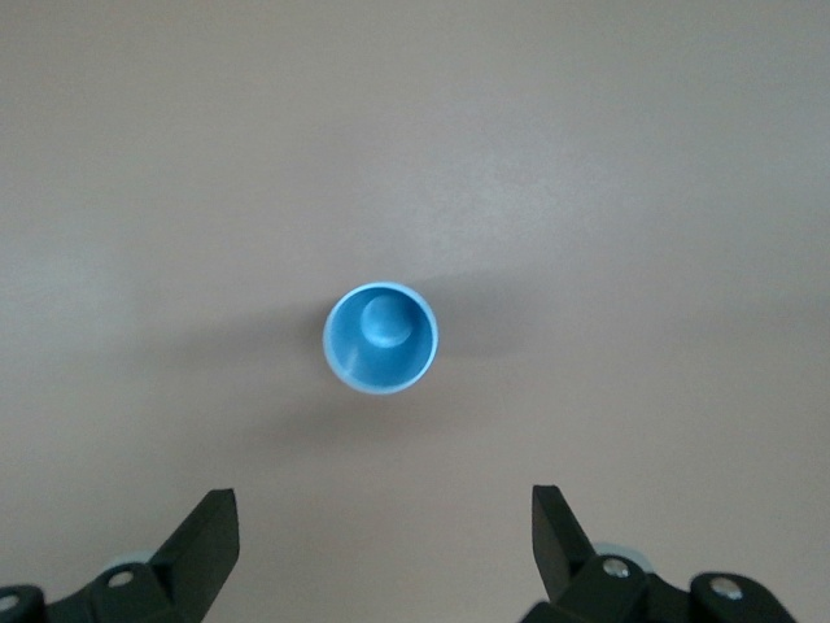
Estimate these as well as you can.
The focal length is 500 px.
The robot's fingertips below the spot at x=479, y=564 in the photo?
no

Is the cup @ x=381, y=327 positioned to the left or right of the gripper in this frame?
left

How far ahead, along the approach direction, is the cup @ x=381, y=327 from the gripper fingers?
about 299 mm

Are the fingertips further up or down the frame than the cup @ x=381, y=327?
down

